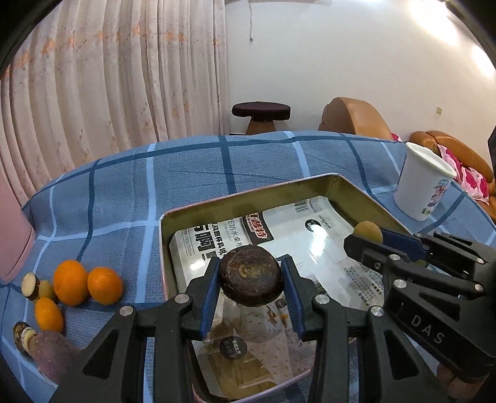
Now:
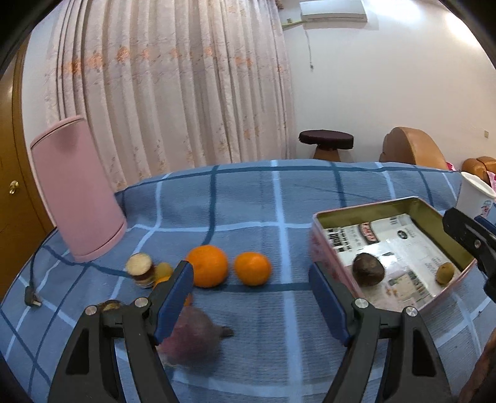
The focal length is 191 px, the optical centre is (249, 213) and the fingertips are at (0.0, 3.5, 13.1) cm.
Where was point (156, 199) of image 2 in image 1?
[50, 206]
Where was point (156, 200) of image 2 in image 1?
[50, 208]
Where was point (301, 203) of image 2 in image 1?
[178, 192]
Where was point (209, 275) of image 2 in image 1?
[70, 294]
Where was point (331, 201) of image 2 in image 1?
[215, 185]
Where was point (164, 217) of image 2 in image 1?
[57, 224]
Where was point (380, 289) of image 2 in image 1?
[261, 315]
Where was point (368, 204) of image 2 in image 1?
[261, 188]
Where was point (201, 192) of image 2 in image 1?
[82, 193]
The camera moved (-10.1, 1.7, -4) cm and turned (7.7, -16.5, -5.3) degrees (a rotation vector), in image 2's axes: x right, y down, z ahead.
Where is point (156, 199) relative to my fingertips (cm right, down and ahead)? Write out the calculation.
In image 1: (50, 206)
Lens distortion: too large to triangulate
Depth ~ 31.6 cm
Right of the camera ~ -16.9 cm
Down from the camera ~ -2.5 cm
From the fingertips = (right, down, depth) - fingertips = (-16.9, -2.5, 31.6) - (0.0, 3.5, 13.1) = (-16.9, -6.0, 18.5) cm
Between the fingers? no
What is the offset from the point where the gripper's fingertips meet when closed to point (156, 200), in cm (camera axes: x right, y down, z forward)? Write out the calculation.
In image 1: (50, 208)
Lens distortion: too large to triangulate
Depth ~ 31.6 cm
Right of the camera ~ -16.9 cm
Down from the camera ~ -2.3 cm
From the fingertips = (right, down, depth) - fingertips = (-16.9, -2.3, 31.6) - (0.0, 3.5, 13.1) = (-16.9, -5.8, 18.5) cm
Between the fingers? no
